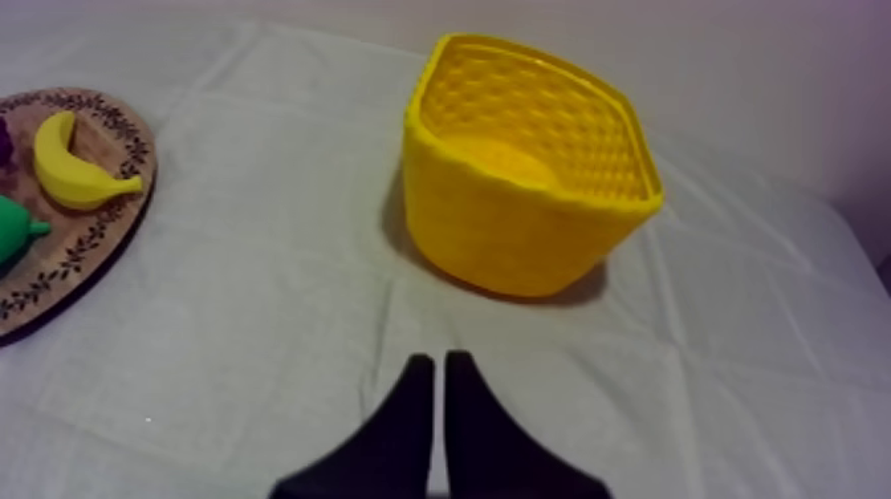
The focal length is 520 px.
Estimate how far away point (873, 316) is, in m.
0.507
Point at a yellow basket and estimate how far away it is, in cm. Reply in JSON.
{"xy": [533, 187], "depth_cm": 27.9}
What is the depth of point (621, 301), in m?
0.395
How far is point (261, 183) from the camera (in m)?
0.376
